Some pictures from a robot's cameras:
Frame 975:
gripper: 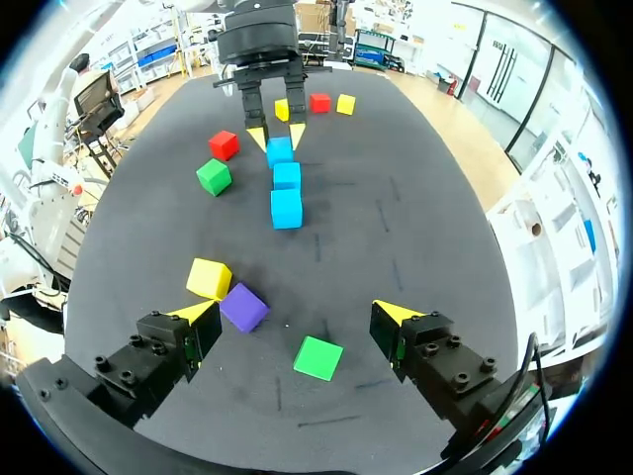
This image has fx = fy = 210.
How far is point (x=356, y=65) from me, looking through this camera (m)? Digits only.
2.714
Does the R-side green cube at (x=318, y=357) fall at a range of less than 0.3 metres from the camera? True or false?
true
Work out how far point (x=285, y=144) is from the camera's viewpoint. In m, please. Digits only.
0.244
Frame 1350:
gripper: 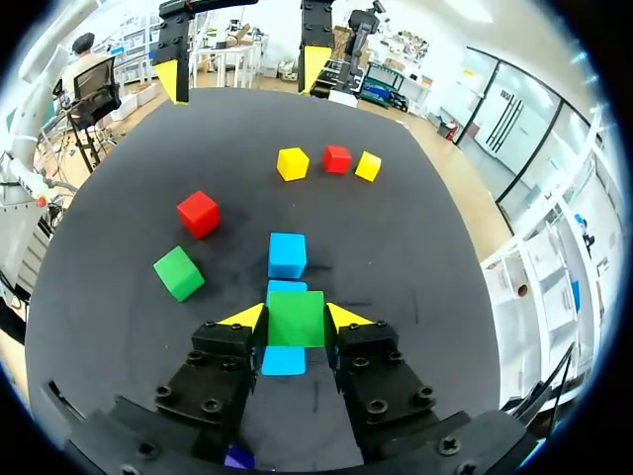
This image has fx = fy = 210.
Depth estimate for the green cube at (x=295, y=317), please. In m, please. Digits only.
0.099
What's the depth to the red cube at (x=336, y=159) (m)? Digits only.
0.278
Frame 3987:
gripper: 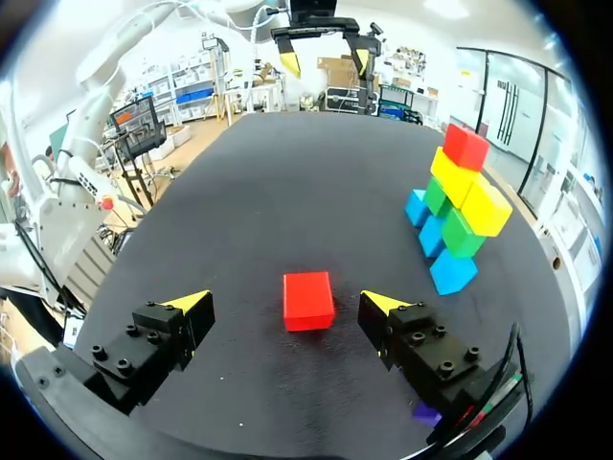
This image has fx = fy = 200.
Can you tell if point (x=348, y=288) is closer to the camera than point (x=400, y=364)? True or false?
false
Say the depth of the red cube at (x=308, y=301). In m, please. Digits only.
0.109
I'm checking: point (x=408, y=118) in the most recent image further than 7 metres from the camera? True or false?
false
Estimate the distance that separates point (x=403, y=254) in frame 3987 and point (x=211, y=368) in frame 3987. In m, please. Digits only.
0.184
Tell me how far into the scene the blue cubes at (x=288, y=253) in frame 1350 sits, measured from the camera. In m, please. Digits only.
0.172
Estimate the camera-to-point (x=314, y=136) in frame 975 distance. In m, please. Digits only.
0.312
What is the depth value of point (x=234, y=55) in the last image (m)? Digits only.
2.868
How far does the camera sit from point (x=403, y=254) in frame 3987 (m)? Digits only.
0.168
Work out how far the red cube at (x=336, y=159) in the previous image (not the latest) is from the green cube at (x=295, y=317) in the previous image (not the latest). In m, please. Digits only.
0.235
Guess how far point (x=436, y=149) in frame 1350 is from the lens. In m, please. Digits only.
2.496
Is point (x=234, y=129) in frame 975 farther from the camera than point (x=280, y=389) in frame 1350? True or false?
true
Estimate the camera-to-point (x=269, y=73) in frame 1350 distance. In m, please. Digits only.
2.860
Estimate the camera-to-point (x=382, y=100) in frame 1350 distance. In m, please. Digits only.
3.035
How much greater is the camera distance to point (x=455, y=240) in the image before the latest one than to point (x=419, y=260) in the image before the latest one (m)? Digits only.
0.040
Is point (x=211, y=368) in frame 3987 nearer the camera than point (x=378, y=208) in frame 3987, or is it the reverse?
point (x=211, y=368) in frame 3987
